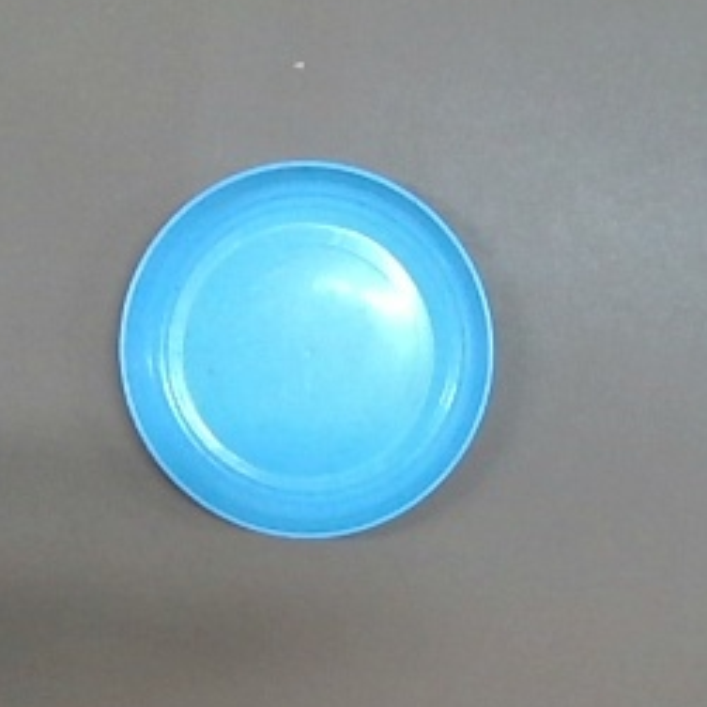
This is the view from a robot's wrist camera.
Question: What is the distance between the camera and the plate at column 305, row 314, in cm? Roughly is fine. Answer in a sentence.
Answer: In camera coordinates, the plate at column 305, row 314 has a depth of 59 centimeters.

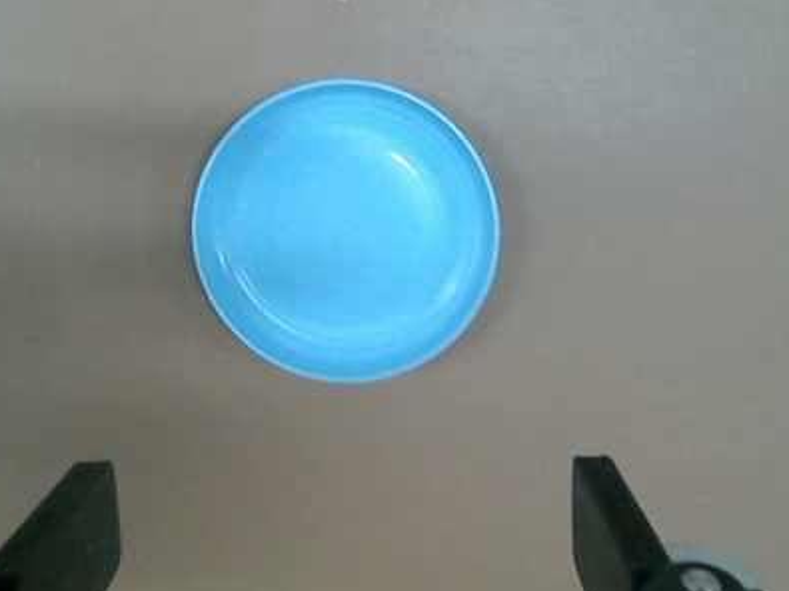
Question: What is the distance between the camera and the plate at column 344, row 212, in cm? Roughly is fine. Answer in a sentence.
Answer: In camera coordinates, the plate at column 344, row 212 has a depth of 51 centimeters.

